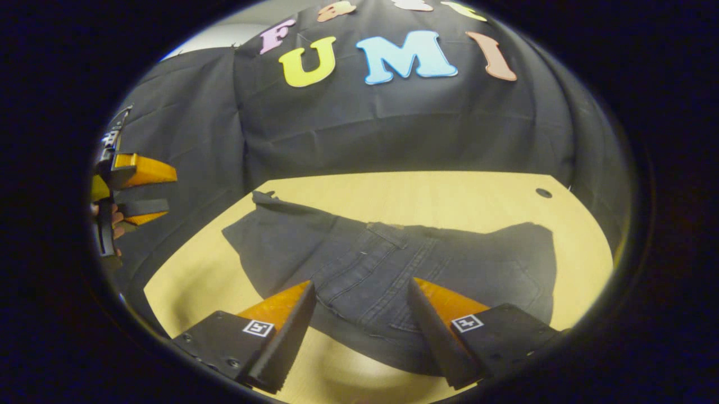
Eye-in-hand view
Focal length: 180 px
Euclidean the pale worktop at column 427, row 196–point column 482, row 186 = 16.8 cm
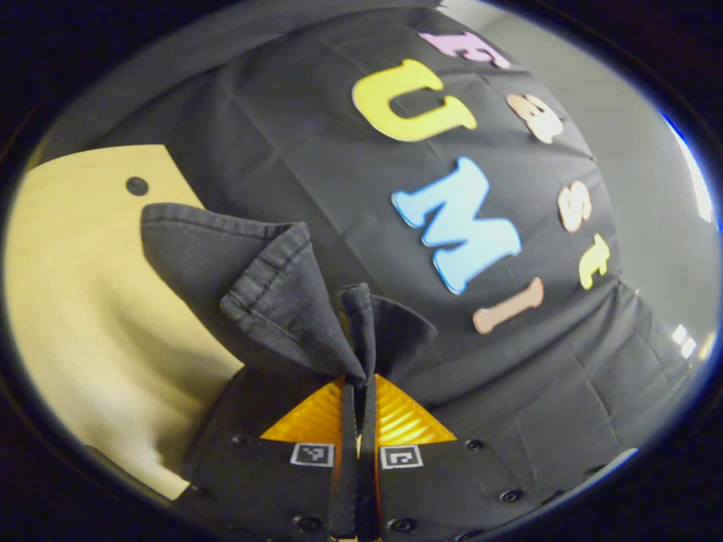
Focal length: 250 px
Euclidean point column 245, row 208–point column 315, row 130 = 24.8 cm
